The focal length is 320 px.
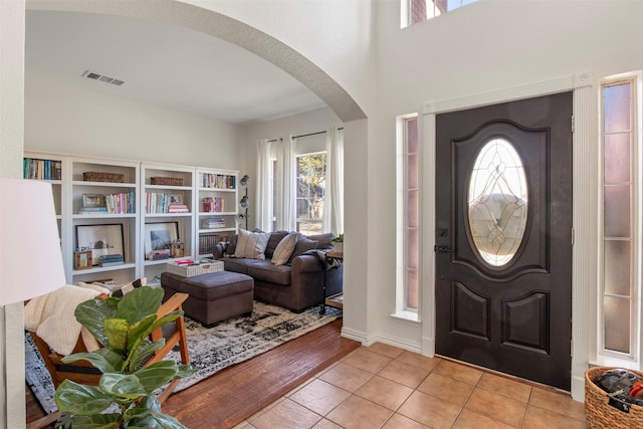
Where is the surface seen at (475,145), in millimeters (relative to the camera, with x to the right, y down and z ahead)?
(1227, -552, 2523)

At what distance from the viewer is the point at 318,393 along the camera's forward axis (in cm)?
219

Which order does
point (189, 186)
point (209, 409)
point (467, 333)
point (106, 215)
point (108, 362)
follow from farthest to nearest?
point (189, 186)
point (106, 215)
point (467, 333)
point (209, 409)
point (108, 362)

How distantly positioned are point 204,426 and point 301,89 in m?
3.94

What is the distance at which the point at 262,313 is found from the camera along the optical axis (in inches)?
146

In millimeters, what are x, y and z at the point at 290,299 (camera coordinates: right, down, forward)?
(-368, 1025, 3807)

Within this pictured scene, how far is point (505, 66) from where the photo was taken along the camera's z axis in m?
2.38

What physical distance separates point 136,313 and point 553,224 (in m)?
2.57

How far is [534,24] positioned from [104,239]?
5423 millimetres

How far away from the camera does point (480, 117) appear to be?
2488mm

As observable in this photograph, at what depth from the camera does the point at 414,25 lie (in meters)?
2.81

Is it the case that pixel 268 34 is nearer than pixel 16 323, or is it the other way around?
pixel 16 323

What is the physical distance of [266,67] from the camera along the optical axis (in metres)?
3.71

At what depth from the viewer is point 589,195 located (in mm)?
2098

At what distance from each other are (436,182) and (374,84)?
113 cm

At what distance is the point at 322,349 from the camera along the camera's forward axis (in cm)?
287

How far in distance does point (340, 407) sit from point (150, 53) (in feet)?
12.4

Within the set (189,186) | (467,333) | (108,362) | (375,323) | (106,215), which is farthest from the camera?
(189,186)

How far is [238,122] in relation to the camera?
6094mm

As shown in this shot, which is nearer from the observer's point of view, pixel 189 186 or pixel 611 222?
pixel 611 222

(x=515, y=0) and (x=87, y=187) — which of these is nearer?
(x=515, y=0)

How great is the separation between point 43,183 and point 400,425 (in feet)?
6.81

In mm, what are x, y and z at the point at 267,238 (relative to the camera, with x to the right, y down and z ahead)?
(-836, 375, 4934)
